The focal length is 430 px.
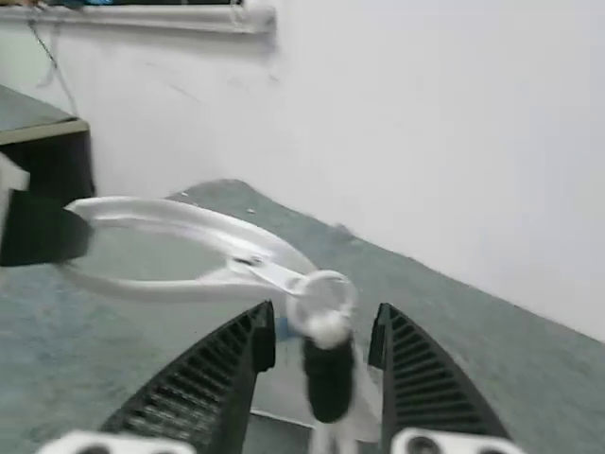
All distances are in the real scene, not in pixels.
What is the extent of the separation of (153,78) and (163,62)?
0.174 ft

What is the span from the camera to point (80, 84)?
1.024 metres

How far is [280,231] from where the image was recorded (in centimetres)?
58.0

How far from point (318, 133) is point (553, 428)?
413 mm

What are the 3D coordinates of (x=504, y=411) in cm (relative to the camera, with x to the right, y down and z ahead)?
(14.9, 14.2, 33.0)

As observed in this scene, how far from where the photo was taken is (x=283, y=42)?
55.8cm

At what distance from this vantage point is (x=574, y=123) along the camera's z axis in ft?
1.206

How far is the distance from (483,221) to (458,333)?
0.405 ft

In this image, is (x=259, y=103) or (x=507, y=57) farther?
(x=259, y=103)

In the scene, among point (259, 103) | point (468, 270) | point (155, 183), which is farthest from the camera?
point (155, 183)

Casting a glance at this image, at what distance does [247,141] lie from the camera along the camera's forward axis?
683 millimetres

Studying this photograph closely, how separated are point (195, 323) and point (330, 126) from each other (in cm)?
29.9

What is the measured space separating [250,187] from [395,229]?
0.952 ft

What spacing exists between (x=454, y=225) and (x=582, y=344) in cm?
16.5

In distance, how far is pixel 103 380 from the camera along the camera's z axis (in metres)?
0.345

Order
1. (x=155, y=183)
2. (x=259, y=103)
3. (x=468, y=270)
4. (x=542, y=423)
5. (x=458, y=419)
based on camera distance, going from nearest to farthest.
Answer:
(x=458, y=419) → (x=542, y=423) → (x=468, y=270) → (x=259, y=103) → (x=155, y=183)

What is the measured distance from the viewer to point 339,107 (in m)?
0.534

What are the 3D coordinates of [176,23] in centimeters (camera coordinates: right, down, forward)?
(-21.1, -32.1, 67.1)

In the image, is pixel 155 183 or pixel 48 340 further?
pixel 155 183

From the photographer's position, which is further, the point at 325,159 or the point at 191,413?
the point at 325,159

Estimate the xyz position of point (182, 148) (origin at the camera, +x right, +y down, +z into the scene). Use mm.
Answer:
(-246, -153, 822)

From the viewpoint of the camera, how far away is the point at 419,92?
45.4cm

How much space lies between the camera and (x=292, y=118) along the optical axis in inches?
23.48
